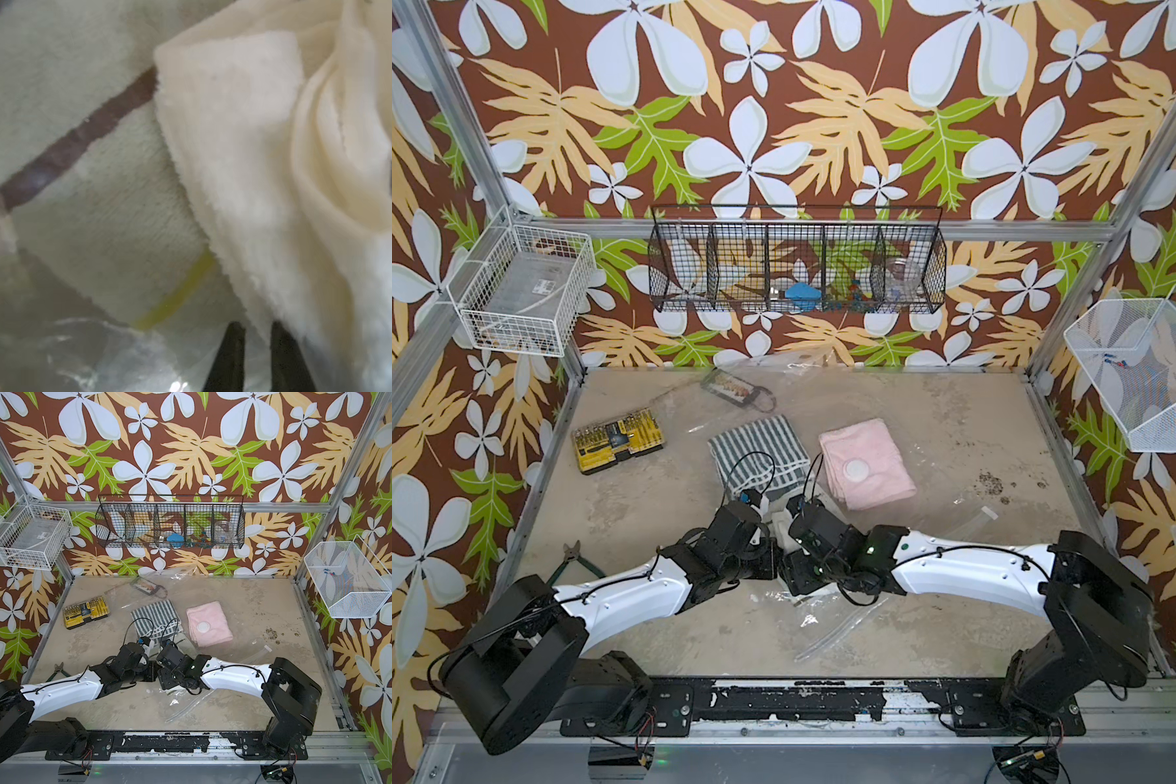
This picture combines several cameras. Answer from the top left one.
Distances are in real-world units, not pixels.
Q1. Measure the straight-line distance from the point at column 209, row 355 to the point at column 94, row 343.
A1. 4.2 cm

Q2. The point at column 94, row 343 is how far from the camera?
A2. 12.8 cm

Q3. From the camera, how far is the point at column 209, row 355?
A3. 14.0 cm

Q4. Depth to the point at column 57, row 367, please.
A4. 12.5 cm

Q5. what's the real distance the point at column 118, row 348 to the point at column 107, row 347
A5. 0.4 cm

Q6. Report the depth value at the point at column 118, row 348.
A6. 13.1 cm

